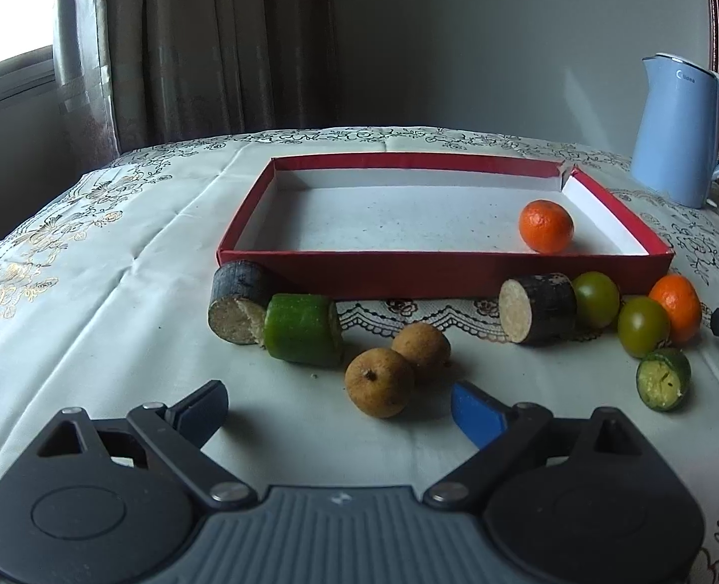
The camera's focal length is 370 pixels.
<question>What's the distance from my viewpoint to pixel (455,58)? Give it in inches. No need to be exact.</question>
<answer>That's 39 in.</answer>
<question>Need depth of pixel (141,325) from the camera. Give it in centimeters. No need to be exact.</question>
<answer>20 cm or so.</answer>
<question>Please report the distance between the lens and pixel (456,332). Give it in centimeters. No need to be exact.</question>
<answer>About 20 cm from the camera.</answer>
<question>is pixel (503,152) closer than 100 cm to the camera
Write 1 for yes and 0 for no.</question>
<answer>1</answer>
